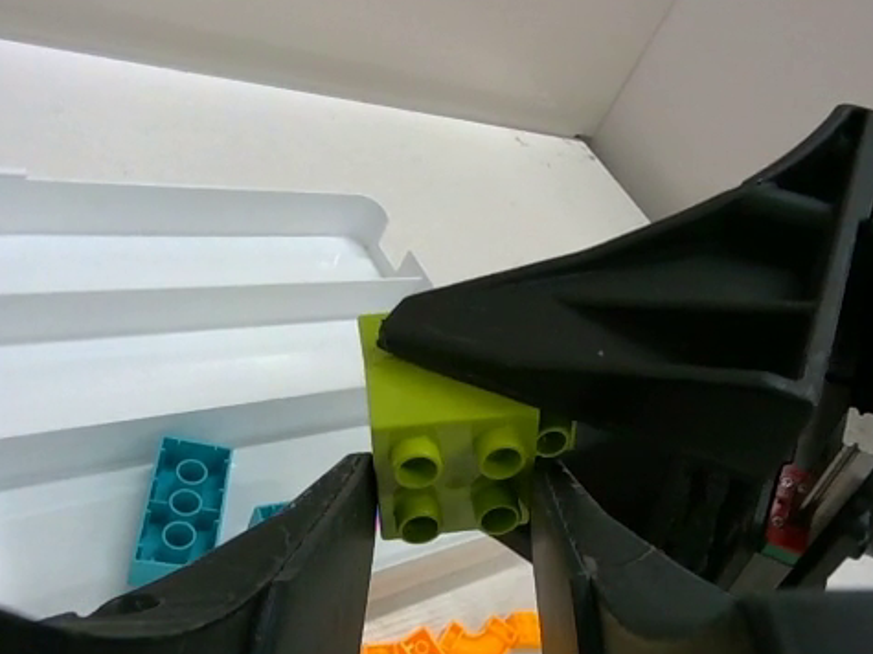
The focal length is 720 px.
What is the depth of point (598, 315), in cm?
14.4
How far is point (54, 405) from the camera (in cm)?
33.0
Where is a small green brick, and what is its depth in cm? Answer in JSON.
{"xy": [454, 443], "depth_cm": 13.8}
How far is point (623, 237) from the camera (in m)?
0.15
